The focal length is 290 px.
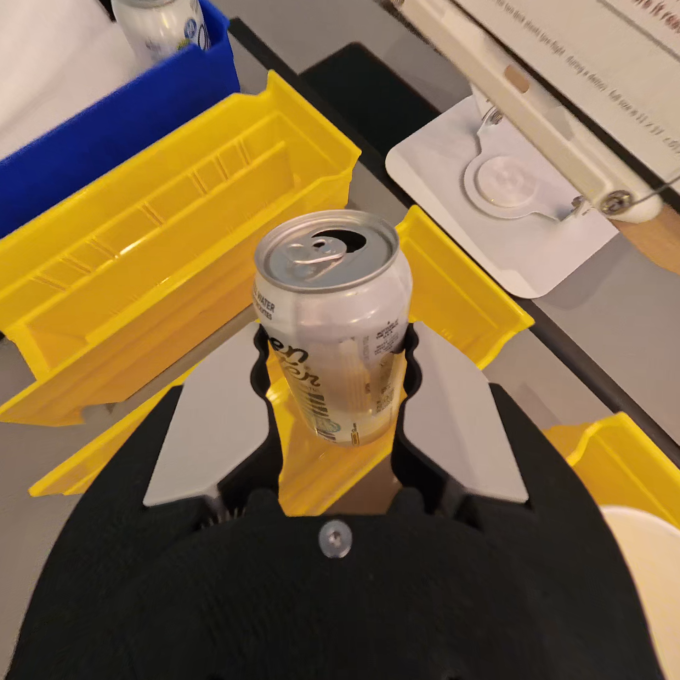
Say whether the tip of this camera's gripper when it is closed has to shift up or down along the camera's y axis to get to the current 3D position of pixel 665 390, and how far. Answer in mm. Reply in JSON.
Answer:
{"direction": "down", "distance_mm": 52}

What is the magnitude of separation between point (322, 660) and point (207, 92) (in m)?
0.377

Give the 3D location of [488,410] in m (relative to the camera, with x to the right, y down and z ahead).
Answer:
(0.042, 0.020, 0.081)

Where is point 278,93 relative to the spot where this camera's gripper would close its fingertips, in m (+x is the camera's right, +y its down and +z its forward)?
(-0.048, -0.189, 0.082)

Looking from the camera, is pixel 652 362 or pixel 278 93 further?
pixel 652 362

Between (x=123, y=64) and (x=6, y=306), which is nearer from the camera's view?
(x=6, y=306)

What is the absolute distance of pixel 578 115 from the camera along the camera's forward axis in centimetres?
15.9

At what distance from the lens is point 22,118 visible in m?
0.248

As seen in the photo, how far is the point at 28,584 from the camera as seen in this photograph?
231 millimetres

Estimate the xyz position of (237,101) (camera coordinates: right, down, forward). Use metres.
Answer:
(-0.079, -0.183, 0.219)

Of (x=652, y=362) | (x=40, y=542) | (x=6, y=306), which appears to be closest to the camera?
(x=6, y=306)

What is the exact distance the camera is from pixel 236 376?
0.309ft

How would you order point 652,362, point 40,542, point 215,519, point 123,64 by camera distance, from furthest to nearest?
point 123,64 → point 652,362 → point 40,542 → point 215,519

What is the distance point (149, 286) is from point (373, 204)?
248 millimetres

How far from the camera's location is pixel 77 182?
0.822ft

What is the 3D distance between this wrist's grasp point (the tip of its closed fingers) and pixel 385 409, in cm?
4.9

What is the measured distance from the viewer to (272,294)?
0.099 m

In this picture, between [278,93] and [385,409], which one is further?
[278,93]

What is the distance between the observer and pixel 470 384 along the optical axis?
0.090m

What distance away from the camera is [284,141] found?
0.266 metres

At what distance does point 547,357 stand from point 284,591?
0.302 meters

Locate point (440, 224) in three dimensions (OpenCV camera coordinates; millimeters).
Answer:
(105, -122, 300)

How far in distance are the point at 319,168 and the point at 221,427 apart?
24.8cm

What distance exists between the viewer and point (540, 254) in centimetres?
28.9

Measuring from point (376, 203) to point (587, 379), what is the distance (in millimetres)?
268

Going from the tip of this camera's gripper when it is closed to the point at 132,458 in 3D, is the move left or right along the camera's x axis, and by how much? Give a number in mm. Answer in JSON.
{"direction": "left", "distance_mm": 48}

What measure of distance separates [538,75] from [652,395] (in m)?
0.278
